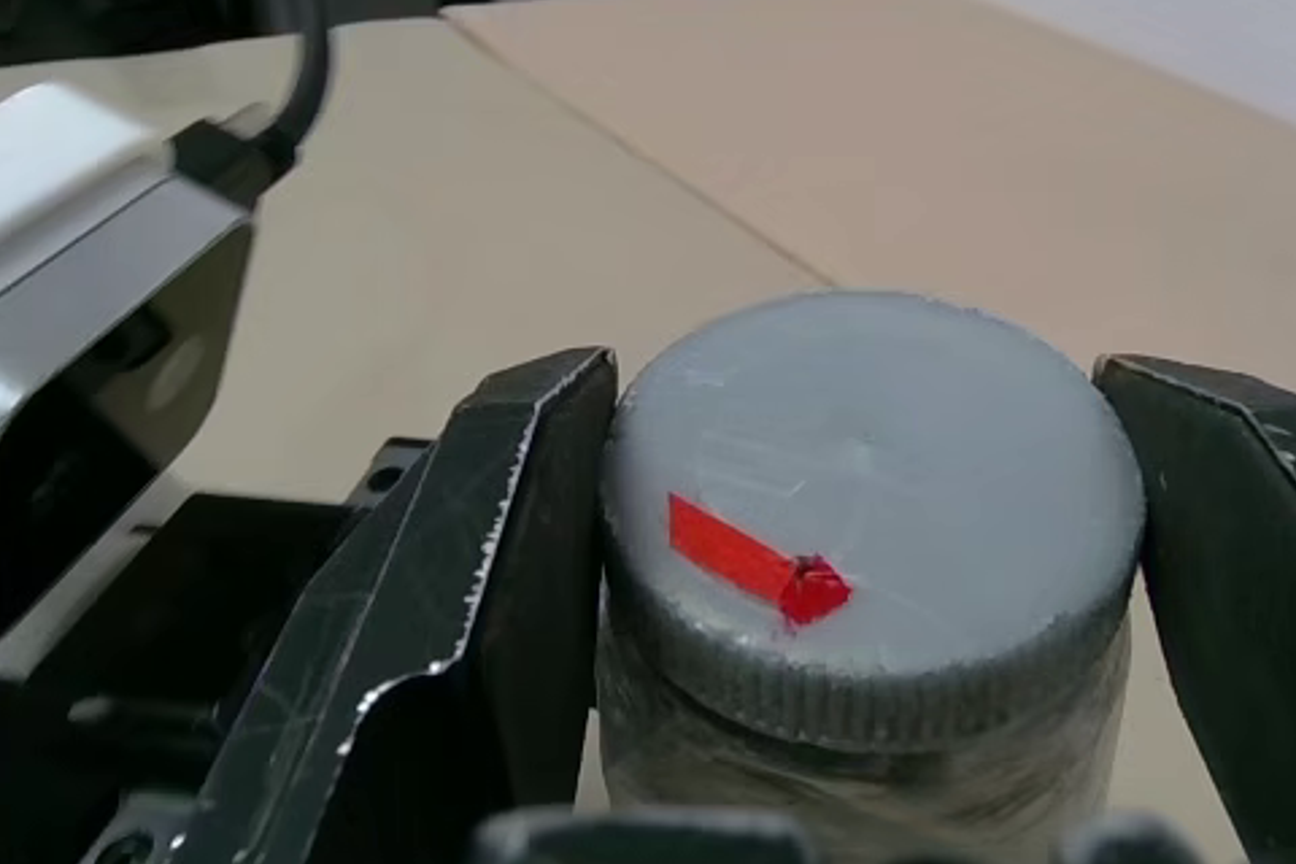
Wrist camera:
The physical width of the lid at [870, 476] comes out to 0.043 m.
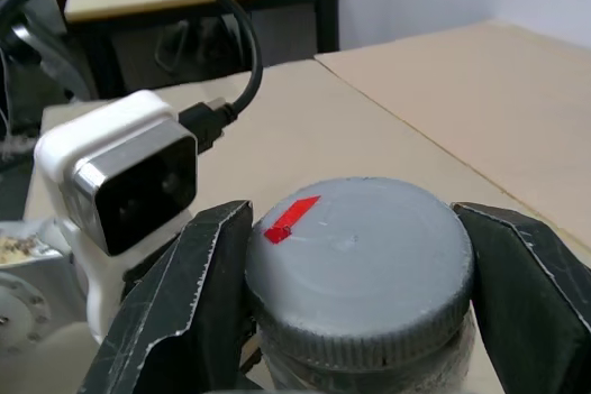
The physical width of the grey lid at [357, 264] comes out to 0.043 m.
